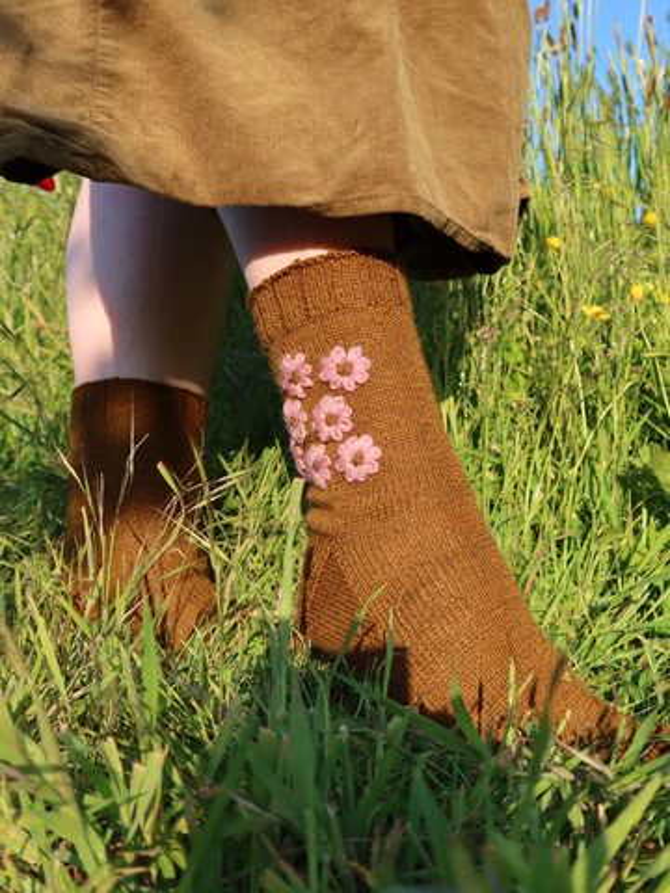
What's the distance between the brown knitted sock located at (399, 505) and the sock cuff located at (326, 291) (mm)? The distance is about 136 mm.
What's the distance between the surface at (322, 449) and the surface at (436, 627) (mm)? The distance is about 129 mm.
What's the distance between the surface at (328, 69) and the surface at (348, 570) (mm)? The distance is about 297 mm.
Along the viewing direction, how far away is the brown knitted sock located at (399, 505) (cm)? Its depth is about 79.8 cm.
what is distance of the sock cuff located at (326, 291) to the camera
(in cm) Approximately 79.6 cm.
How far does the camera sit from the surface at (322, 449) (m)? Close to 0.813 m.
